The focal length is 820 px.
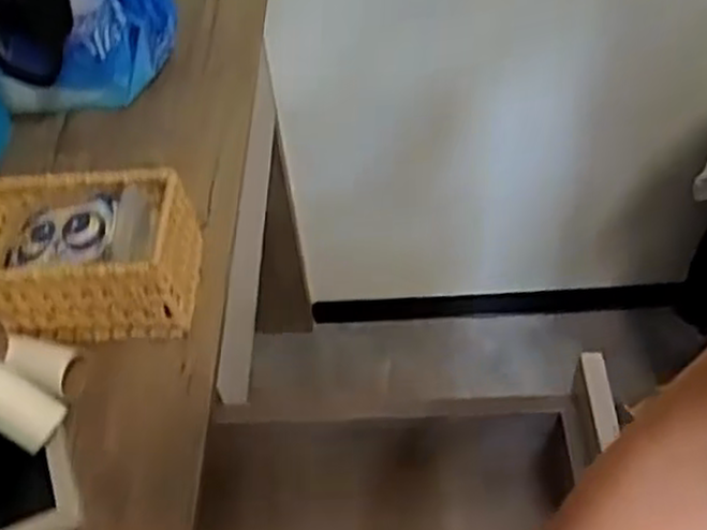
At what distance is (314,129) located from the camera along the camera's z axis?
1277 millimetres

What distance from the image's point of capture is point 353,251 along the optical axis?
4.765 ft

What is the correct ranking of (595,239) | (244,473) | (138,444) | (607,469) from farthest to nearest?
(595,239) → (244,473) → (138,444) → (607,469)

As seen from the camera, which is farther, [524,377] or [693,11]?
[524,377]

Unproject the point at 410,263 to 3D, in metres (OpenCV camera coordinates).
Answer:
(0.103, -0.003, 1.476)

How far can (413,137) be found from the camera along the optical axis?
127.6 centimetres

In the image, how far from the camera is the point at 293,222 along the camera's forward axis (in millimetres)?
1399

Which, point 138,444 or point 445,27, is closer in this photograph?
point 138,444

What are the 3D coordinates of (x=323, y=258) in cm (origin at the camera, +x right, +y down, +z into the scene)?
(-5.4, -1.2, 145.7)

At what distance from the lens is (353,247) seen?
1447 millimetres

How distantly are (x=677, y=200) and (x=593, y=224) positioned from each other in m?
0.139

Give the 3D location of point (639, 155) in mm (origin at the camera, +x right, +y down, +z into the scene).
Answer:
(456, -175, 1310)

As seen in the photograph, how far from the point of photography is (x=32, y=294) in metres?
0.669

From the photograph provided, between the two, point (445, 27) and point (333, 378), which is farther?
point (333, 378)

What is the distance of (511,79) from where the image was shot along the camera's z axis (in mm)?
1178

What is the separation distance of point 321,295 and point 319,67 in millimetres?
459

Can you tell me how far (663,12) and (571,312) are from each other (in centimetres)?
61.6

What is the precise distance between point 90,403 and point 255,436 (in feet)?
0.561

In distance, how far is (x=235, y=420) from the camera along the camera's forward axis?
72.9cm

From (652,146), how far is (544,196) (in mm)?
187

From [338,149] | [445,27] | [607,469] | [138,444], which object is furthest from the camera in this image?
[338,149]

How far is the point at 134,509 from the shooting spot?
632 millimetres

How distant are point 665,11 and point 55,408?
2.961ft
